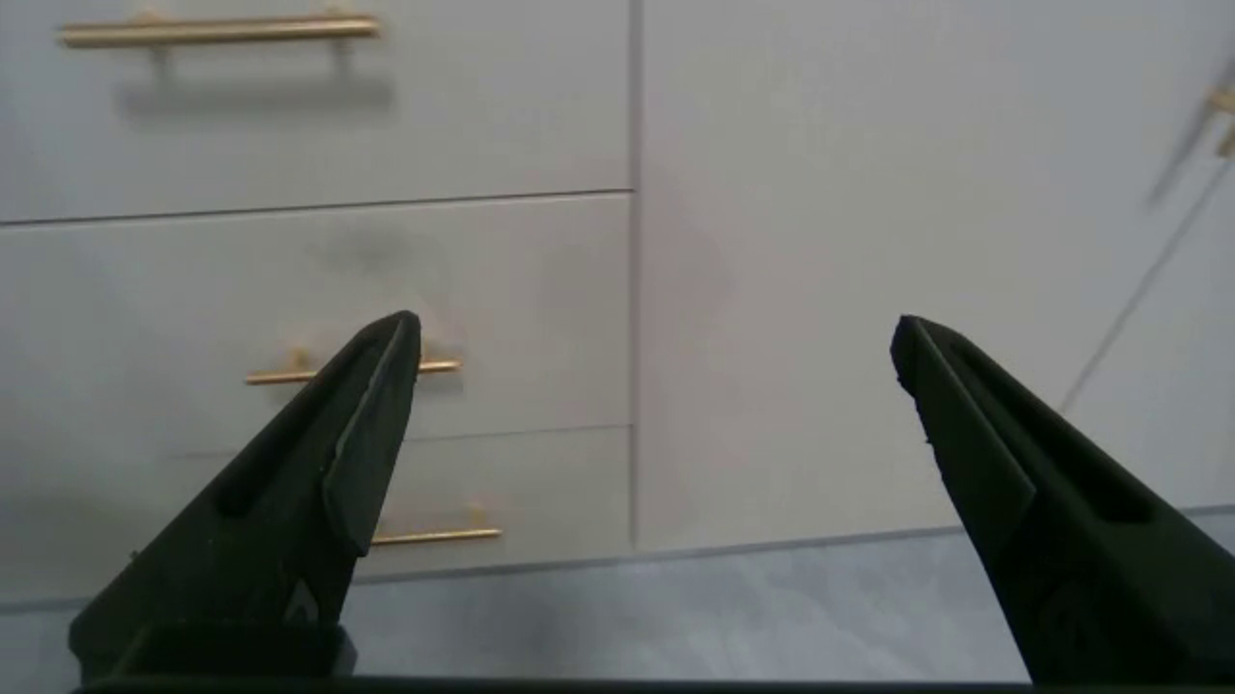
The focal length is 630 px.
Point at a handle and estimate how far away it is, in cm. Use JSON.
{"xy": [151, 31], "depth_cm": 28.3}
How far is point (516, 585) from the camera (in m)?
0.77
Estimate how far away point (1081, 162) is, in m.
0.41
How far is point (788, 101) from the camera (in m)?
0.36
